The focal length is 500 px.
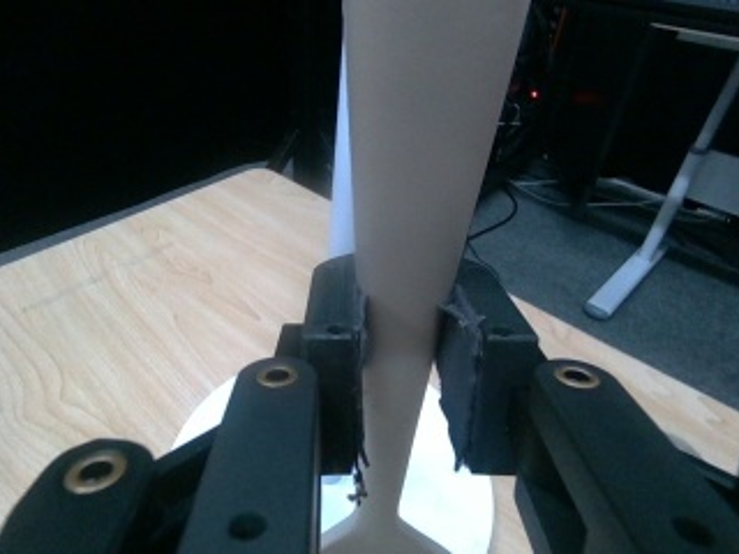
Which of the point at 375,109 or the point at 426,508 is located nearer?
the point at 375,109

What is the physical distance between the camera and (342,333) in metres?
0.076

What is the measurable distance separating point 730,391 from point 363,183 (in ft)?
4.649

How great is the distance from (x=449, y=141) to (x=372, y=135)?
0.034 feet

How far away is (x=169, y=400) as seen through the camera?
0.369 m

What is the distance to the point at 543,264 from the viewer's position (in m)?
1.541

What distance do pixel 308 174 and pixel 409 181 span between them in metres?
1.598

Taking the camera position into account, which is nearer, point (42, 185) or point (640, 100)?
point (42, 185)

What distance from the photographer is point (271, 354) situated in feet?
1.351

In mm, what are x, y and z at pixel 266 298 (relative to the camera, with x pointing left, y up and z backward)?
(97, -20, -467)

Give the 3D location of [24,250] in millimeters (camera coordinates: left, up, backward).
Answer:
(946, 73, -1327)

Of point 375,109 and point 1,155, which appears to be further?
point 1,155

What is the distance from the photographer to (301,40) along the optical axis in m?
1.339

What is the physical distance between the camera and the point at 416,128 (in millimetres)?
68

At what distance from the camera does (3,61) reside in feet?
3.585

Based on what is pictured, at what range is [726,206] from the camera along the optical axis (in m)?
1.372

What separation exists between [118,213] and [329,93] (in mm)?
717
